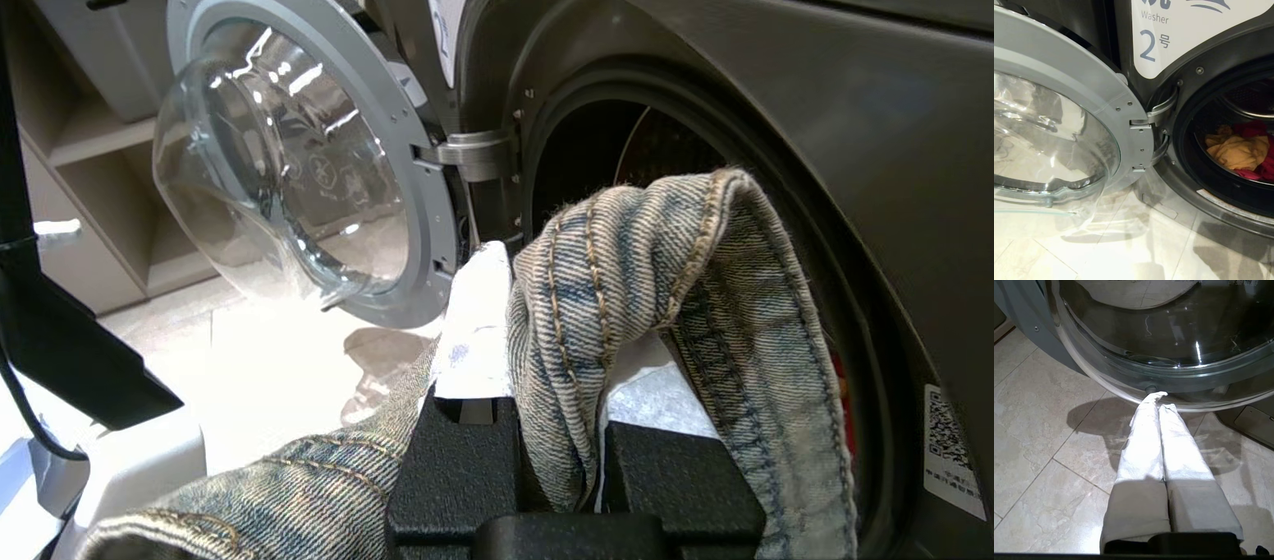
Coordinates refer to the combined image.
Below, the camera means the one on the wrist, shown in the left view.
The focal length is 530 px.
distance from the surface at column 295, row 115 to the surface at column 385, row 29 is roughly nineteen centimetres
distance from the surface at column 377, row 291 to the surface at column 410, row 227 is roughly sixteen centimetres
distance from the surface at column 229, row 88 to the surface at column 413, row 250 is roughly thirty-three centimetres
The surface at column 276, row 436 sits one hundred fifteen centimetres from the camera.
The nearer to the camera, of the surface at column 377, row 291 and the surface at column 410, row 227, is the surface at column 410, row 227.
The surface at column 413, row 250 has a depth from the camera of sixty-seven centimetres.
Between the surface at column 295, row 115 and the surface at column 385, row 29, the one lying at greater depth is the surface at column 295, row 115.
